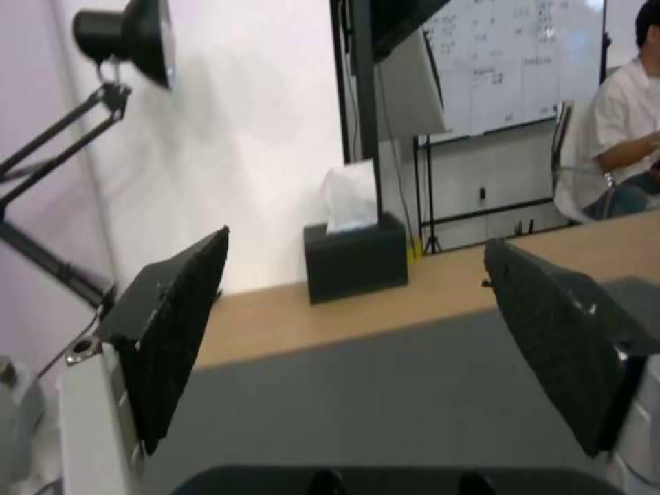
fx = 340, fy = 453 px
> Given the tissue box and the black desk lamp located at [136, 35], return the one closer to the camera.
the black desk lamp
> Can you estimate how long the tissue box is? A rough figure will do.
8 inches
